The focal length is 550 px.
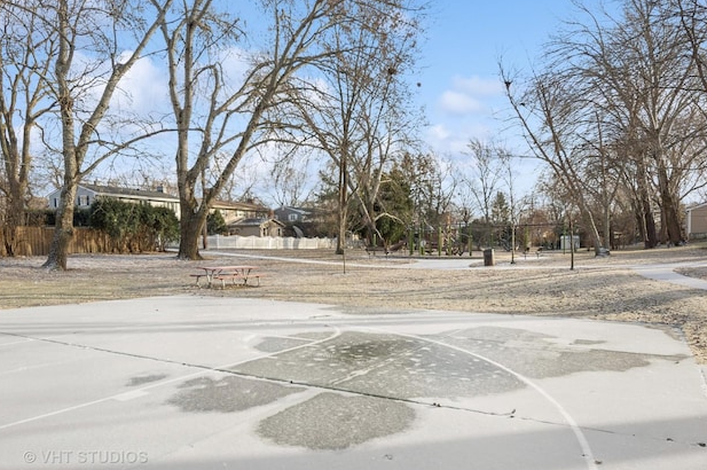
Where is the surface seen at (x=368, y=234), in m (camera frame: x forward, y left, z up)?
(50.60, -1.37, 0.05)

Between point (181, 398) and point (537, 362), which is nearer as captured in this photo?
point (181, 398)

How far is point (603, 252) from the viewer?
95.9ft

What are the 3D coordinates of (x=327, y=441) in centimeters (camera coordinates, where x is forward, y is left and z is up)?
(386, 19, -146)

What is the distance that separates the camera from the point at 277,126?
26024 mm

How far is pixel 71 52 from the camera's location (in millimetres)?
21152

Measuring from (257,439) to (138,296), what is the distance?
36.9ft

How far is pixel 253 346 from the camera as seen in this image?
7224 mm

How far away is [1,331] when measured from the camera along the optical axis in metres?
8.30

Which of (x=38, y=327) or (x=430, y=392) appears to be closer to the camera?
(x=430, y=392)

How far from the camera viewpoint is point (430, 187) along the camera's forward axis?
63.6m

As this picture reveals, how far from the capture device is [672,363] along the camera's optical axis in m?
6.18

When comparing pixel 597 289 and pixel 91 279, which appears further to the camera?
pixel 91 279

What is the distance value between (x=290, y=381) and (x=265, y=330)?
3.09m

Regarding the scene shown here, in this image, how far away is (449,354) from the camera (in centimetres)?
674

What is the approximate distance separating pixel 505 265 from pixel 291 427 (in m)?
21.9

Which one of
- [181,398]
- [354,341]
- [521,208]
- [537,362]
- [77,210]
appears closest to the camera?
[181,398]

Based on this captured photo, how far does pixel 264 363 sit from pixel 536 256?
28.4 meters

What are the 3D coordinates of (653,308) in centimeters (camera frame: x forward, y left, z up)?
(1058, -578, -142)

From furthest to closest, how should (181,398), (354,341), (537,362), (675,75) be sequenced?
1. (675,75)
2. (354,341)
3. (537,362)
4. (181,398)

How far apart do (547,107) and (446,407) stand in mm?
15571

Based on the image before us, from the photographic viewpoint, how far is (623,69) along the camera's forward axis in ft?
40.0

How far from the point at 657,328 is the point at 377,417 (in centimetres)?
634
